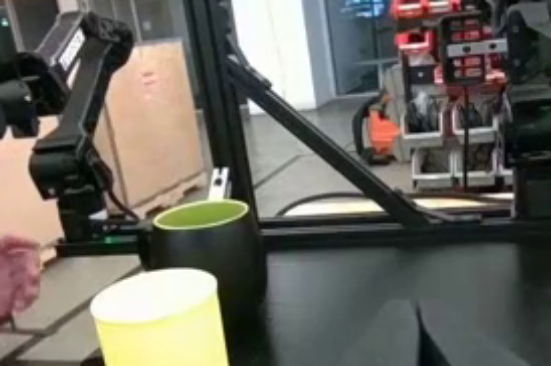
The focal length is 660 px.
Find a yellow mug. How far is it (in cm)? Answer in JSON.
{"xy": [155, 310], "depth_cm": 42.5}
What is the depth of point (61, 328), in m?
2.71
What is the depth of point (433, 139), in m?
2.15
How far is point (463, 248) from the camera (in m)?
0.69
